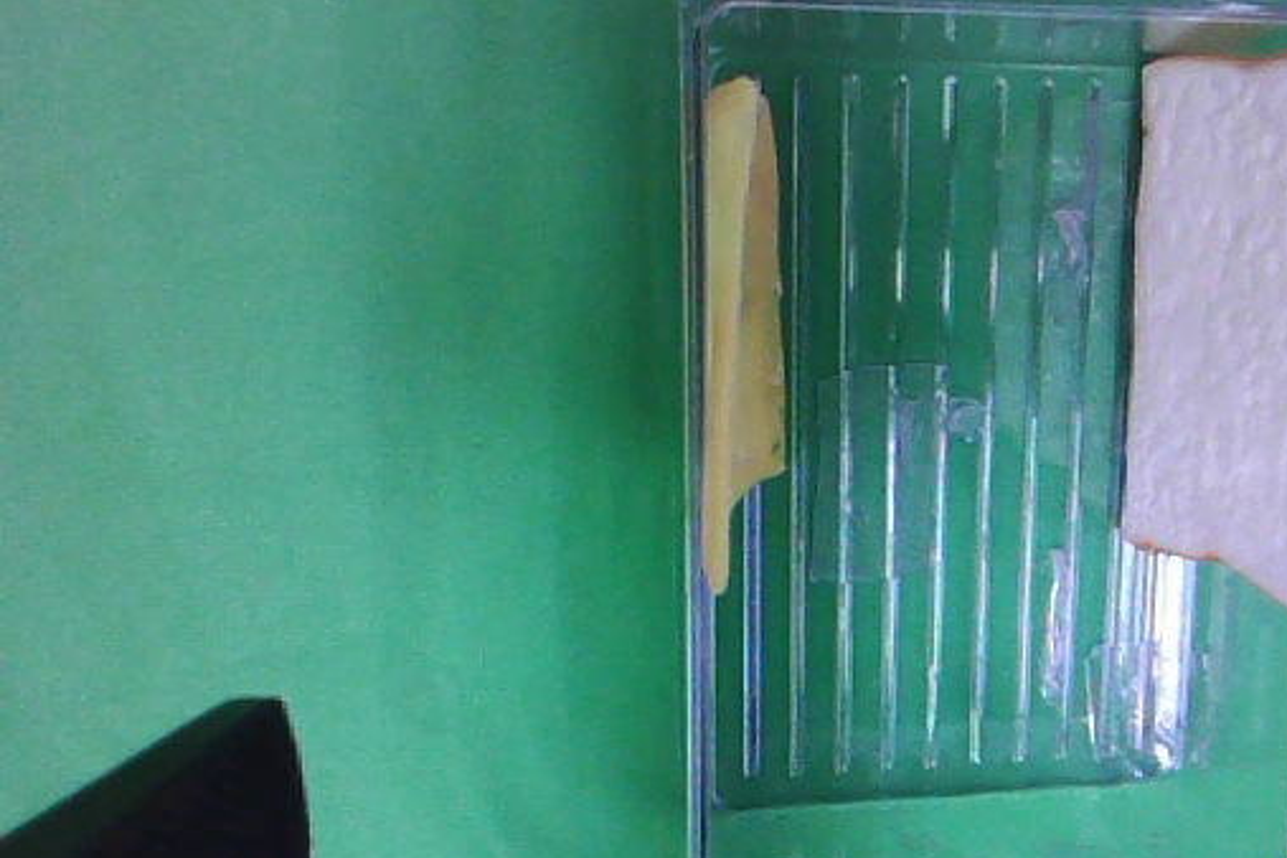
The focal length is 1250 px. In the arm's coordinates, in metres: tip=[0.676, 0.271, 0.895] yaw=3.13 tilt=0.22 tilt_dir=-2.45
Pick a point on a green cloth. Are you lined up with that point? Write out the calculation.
Green cloth: at (341, 427)
Going straight down, the gripper lands at: (668, 426)
Offset right in the image ≈ -0.069 m
Offset up in the image ≈ 0.000 m
Image right, in the arm's axes = (cos(yaw), sin(yaw)) = (cos(3.13), sin(3.13)) = (-1.000, 0.012)
Image up, in the arm's axes = (-sin(yaw), cos(yaw)) = (-0.012, -1.000)
Move = offset right × image right + offset up × image up = -0.069 × (-1.000, 0.012) + 0.000 × (-0.012, -1.000) = (0.069, -0.001) m
New position = tip + move = (0.676, 0.271) + (0.069, -0.001) = (0.745, 0.270) m
Length of the move = √(0.069² + (-0.001)²) = 0.069 m
Lined up (within 0.02 m)? 0.069 ≥ 0.02, so no
